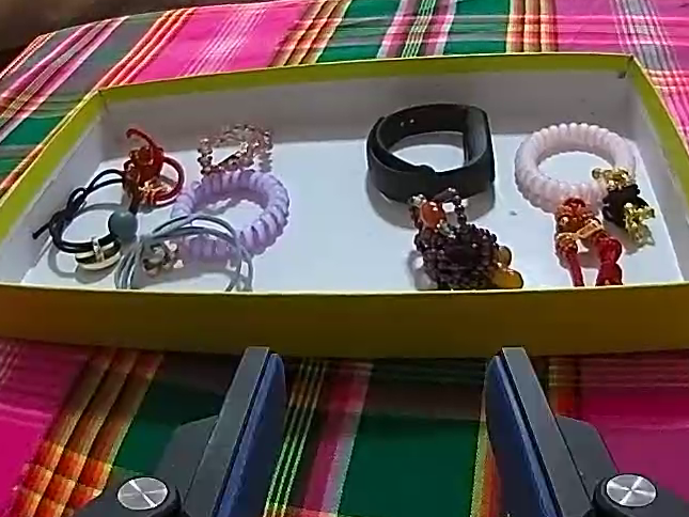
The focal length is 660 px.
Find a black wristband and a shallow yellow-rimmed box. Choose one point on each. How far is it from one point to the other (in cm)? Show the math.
Black wristband: pixel (398, 177), depth ~ 26.2 cm
Shallow yellow-rimmed box: pixel (358, 250), depth ~ 25.4 cm
Offset across the image ~ 3.2 cm
Depth offset = 26.2 - 25.4 = 0.8 cm
Total distance = sqrt(offset across the image**2 + depth offset**2) = sqrt(3.2**2 + 0.8**2) = 3.3 cm
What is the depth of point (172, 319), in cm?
20.8
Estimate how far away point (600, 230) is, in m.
0.230
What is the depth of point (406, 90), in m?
0.314
